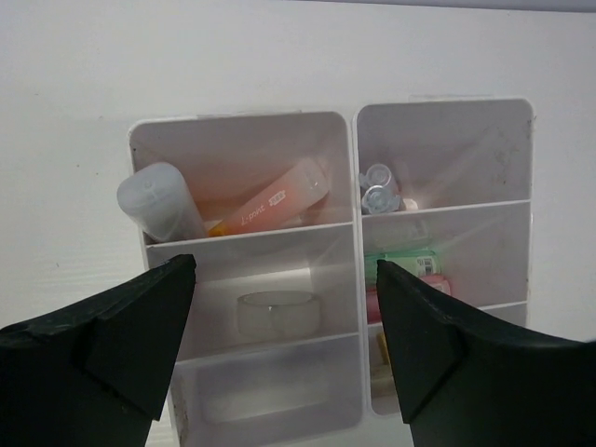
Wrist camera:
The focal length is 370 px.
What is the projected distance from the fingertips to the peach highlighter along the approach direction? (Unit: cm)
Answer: The peach highlighter: 6.0 cm.
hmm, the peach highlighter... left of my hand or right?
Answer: Left, as far as I can tell.
